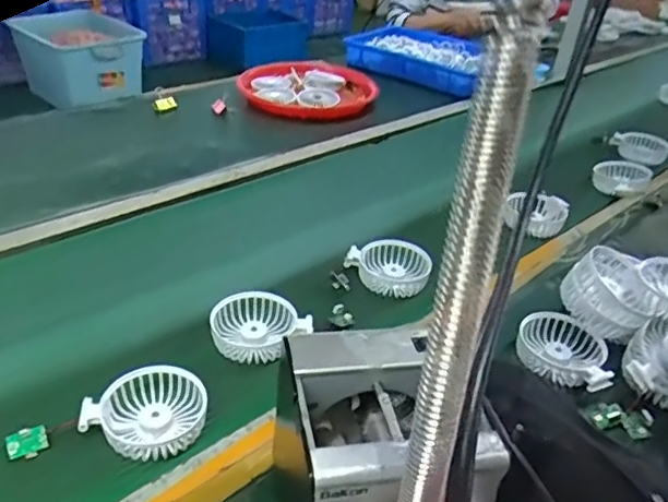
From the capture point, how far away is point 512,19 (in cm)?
142.6

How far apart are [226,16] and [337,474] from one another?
2.668 m

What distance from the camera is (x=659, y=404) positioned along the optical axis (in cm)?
61.2

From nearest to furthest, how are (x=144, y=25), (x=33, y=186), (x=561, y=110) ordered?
(x=33, y=186) → (x=561, y=110) → (x=144, y=25)

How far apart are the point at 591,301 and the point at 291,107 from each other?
2.297ft

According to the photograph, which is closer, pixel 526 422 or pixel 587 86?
pixel 526 422

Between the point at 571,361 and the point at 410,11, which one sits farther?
the point at 410,11

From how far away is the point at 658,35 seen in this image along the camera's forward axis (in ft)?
4.198

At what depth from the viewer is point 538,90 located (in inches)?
55.42

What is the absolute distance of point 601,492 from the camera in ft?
1.479

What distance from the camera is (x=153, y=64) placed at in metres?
2.712

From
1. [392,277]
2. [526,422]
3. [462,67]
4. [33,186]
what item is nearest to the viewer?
[526,422]

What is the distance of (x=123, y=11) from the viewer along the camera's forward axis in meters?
2.513

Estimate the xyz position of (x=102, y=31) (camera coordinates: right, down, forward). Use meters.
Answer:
(-0.843, -0.800, 2.221)

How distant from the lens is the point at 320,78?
3.849ft

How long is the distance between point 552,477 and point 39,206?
684 mm

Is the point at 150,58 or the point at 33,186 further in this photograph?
the point at 150,58

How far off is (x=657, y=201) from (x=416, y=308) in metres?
0.440

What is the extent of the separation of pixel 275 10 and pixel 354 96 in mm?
1745

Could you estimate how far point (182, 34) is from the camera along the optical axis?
2.703 m

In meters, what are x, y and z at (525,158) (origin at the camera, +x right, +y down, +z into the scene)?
(0.410, -0.198, 1.309)

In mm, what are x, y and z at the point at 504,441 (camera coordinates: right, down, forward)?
(105, 117, 374)

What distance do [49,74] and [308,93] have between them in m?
1.554
